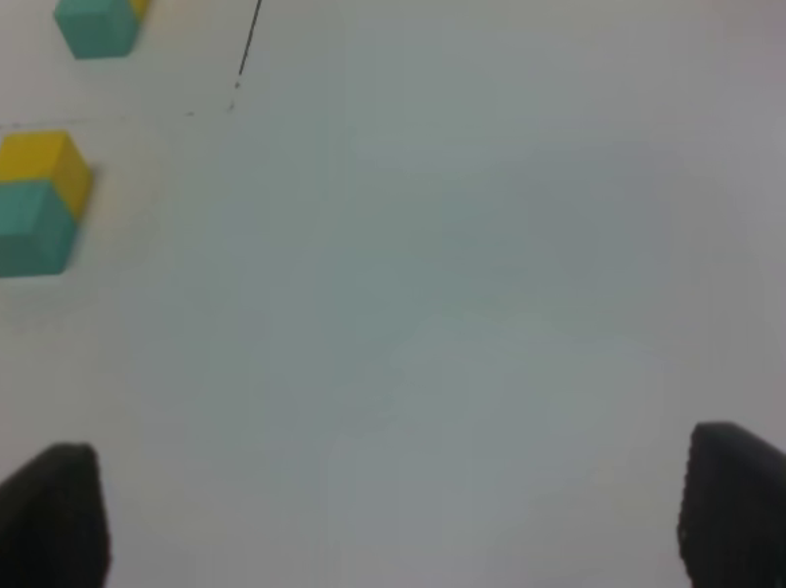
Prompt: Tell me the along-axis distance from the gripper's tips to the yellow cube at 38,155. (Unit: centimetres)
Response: 37.0

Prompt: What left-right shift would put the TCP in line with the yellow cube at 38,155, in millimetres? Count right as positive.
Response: -176

